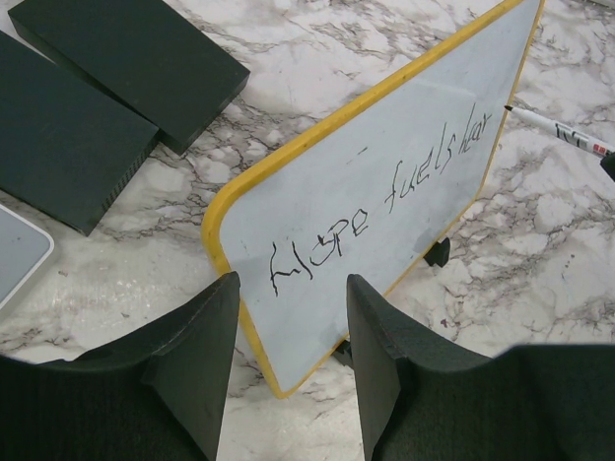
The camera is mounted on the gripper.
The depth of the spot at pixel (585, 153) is 21 inches.
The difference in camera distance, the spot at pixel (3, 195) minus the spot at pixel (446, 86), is 2 inches.
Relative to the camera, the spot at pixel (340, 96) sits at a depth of 16 inches.
